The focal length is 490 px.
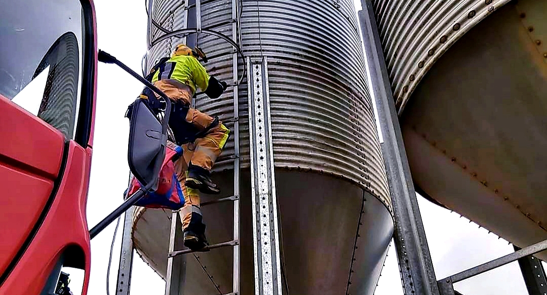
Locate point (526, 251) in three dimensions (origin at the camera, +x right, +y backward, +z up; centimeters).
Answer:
(136, -265, -56)

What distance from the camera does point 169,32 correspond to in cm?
438

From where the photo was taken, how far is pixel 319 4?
5.11 m

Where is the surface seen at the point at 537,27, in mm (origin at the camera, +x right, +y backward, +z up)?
(1459, -2725, 659)

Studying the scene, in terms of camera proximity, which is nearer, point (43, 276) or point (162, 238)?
point (43, 276)

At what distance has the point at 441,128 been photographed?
138 inches

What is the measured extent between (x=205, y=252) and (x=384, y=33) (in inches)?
90.8

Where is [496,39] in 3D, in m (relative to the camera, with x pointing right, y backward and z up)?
(1.32, -2.92, 0.64)

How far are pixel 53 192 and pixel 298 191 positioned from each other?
9.13ft

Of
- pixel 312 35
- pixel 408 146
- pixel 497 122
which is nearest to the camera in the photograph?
pixel 497 122

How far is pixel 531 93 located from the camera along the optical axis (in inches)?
114

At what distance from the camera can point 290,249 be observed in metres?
4.04

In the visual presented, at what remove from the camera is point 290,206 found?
3988mm

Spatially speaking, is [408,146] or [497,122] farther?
[408,146]

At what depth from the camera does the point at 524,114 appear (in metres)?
3.00

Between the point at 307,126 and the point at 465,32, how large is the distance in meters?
1.59

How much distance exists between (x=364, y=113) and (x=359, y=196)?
41.4 inches

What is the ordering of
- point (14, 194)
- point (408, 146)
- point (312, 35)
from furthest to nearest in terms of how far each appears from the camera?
point (312, 35)
point (408, 146)
point (14, 194)

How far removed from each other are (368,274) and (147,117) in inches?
146

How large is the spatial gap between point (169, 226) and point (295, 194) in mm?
1165

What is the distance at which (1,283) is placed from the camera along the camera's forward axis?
1075 mm

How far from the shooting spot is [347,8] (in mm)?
5715

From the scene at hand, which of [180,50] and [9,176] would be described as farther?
[180,50]
